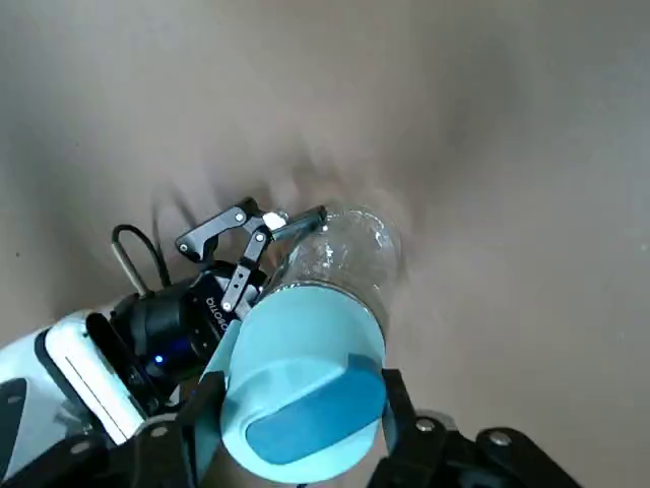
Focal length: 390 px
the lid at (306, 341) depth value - 14.1 centimetres
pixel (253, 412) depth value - 13.4 centimetres
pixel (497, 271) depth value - 31.2 centimetres
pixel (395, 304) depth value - 33.6 centimetres
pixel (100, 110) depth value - 34.1 centimetres
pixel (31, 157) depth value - 36.6 centimetres
